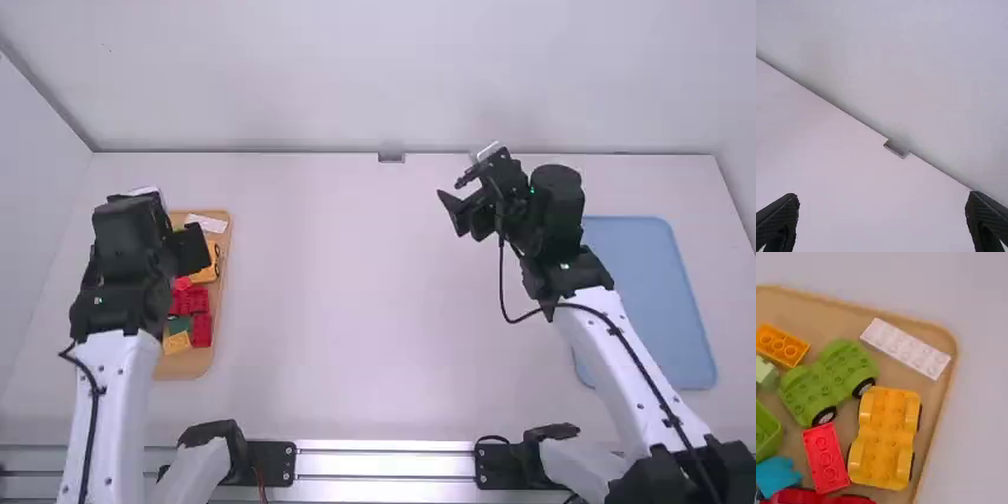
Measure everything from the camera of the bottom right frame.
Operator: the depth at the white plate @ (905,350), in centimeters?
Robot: 40.7 cm.
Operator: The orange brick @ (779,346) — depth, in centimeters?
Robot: 40.9 cm.
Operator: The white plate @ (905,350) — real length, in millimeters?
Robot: 95 mm.
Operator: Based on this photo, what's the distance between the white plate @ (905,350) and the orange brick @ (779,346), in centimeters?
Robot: 13.4 cm.
